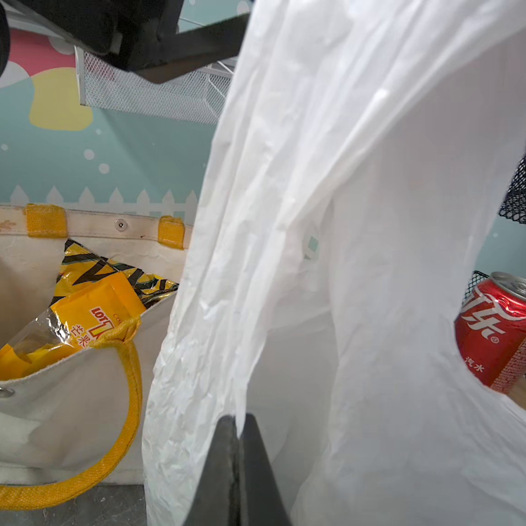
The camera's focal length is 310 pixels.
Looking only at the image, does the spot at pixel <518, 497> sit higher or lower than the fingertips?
lower
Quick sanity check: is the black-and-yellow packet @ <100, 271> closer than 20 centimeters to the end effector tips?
no
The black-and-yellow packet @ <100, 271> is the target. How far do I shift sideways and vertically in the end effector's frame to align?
left 16.6 centimeters and down 9.2 centimeters
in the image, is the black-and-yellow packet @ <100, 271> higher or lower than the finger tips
higher
